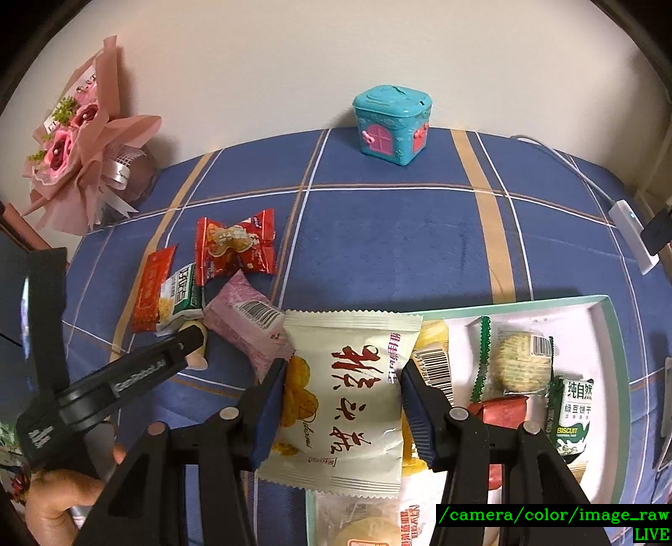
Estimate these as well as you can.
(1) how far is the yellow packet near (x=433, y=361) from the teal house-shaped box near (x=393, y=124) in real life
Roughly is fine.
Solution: It comes to 24 centimeters.
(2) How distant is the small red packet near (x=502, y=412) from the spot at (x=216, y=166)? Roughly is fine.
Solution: Around 48 centimeters.
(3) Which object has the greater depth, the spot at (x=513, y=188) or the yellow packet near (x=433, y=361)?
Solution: The spot at (x=513, y=188), by depth.
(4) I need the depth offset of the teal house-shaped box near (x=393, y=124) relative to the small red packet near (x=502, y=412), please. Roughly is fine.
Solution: It's 9 centimeters deeper.
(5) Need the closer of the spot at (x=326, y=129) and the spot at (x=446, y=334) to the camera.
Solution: The closer one is the spot at (x=446, y=334).
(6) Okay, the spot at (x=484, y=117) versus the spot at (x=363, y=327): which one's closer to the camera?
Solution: That's the spot at (x=363, y=327).
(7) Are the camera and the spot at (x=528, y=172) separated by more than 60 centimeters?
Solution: No
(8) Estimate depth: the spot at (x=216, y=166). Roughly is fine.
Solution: The depth is 36 centimeters.
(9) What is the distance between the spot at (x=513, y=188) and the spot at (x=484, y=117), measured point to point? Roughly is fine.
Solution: They're about 15 centimeters apart.
